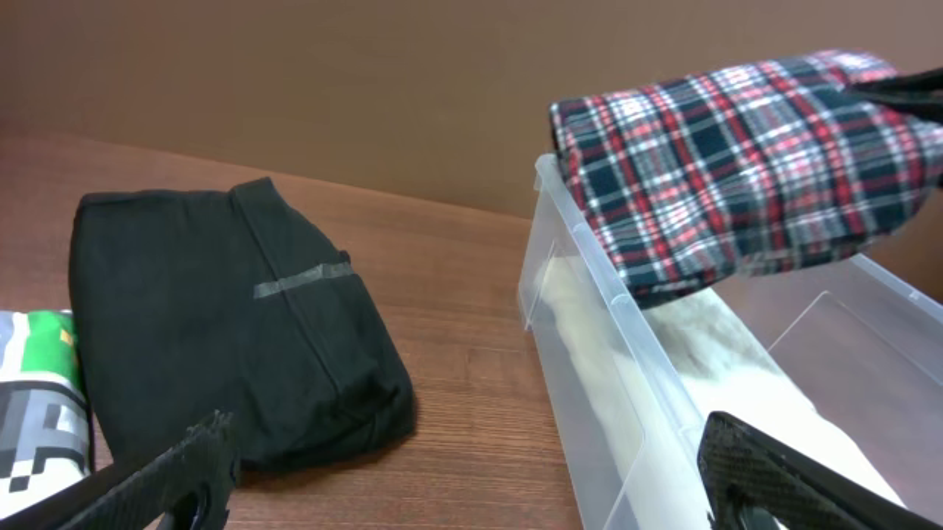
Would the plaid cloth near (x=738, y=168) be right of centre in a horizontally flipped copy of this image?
no
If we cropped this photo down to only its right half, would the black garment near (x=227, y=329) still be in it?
no
